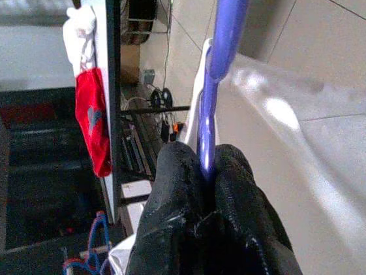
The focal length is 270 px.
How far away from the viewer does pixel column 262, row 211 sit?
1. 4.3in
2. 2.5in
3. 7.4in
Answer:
2
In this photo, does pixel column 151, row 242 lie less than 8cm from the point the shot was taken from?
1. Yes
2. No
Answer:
1
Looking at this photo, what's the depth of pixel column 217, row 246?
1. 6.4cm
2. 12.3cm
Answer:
1
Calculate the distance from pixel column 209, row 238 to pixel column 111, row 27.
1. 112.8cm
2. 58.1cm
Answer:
2
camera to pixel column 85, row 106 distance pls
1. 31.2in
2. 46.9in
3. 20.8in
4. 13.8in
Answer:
1
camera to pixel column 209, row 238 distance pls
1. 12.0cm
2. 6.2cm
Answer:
2
